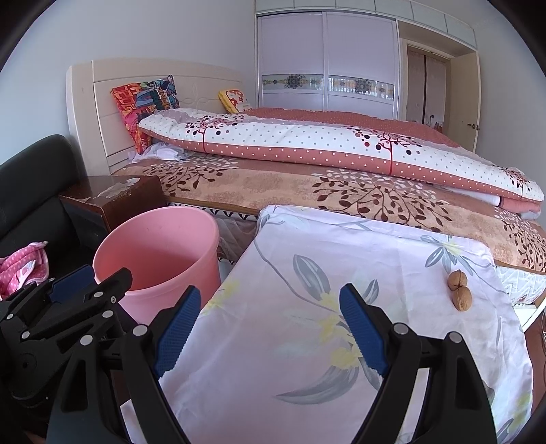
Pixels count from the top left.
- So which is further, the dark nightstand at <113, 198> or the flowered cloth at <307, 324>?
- The dark nightstand
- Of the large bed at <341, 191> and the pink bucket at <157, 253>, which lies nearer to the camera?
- The pink bucket
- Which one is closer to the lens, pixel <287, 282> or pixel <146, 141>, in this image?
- Pixel <287, 282>
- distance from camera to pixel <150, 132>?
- Roughly 27.5 inches
